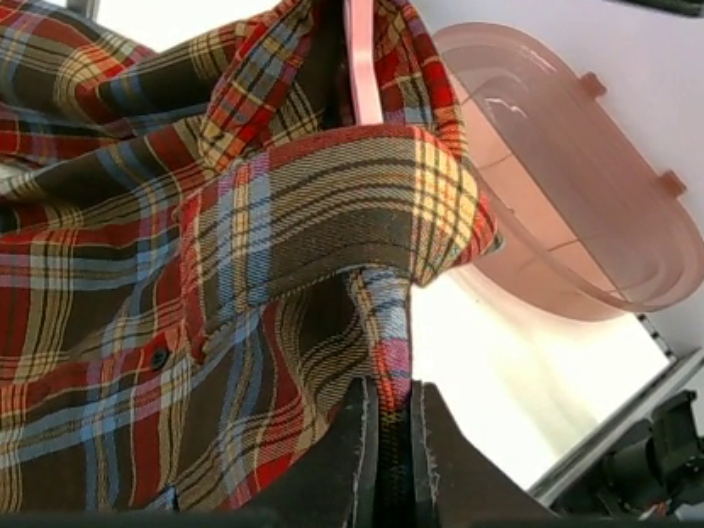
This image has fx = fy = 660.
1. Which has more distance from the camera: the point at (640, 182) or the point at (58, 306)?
The point at (640, 182).
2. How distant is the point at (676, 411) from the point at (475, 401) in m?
Approximately 0.186 metres.
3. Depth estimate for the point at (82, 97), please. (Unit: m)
Approximately 0.482 metres.
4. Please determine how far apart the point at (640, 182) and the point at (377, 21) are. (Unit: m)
Approximately 0.748 metres.
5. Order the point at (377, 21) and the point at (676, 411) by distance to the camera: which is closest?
The point at (377, 21).
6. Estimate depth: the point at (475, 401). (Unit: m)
Approximately 0.640 metres.
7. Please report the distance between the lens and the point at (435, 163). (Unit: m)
Approximately 0.159 metres.
